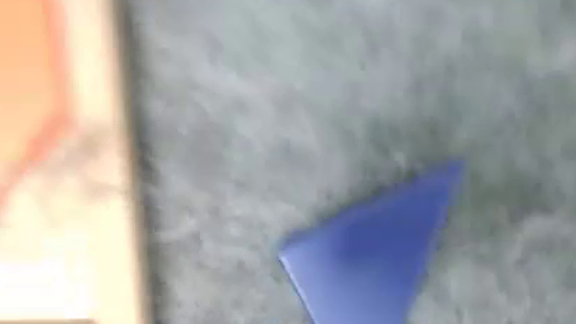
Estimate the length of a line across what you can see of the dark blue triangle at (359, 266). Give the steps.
True size ≈ 3.4 cm
Edges: (287, 238), (417, 290)
Size in the image = √((417 − 287)² + (290 − 238)²) = 140 px
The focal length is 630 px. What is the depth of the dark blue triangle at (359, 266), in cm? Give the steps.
Distance = focal length × true size ÷ size in the image = 630 × 3.4 ÷ 140 = 15.3 cm
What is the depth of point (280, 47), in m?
0.143
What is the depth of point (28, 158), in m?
0.143
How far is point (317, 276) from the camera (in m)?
0.154
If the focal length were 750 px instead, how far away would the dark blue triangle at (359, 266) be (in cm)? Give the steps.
Distance = focal length × true size ÷ size in the image = 750 × 3.4 ÷ 140 = 18.2 cm
